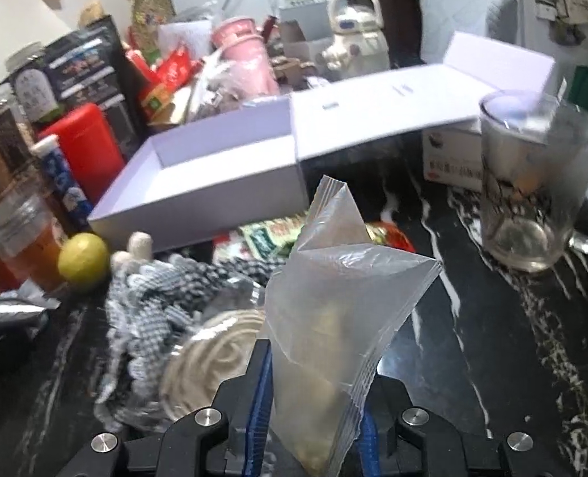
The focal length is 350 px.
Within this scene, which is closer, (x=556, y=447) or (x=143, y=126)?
(x=556, y=447)

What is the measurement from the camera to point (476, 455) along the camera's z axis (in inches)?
2.36

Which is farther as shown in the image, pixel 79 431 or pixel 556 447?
pixel 79 431

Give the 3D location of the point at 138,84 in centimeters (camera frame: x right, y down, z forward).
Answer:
(-24.3, -24.0, 46.6)

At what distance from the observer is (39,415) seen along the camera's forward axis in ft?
0.670

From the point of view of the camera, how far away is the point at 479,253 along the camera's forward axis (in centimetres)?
23.8

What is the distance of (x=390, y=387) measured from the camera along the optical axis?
8.8cm

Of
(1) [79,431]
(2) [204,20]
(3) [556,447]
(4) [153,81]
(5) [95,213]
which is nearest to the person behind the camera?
(3) [556,447]

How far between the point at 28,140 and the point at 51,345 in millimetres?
232

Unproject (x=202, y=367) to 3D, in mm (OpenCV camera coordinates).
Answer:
(-51, 70, 178)

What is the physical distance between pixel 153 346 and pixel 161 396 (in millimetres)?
29

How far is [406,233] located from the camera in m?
0.276

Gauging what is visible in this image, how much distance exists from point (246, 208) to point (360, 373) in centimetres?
23.8

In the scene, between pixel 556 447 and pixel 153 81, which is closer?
pixel 556 447

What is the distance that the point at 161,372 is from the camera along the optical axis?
176mm

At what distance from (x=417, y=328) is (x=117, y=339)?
0.186 metres

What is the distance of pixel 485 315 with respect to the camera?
196 millimetres

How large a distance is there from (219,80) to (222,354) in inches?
17.08

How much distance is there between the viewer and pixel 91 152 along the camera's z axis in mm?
376

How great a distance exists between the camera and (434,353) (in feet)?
0.614

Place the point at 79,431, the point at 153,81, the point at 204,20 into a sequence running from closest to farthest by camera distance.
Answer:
the point at 79,431, the point at 153,81, the point at 204,20

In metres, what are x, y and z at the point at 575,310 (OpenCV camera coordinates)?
(0.189, 0.046, 0.175)

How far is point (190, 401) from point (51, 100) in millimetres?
404
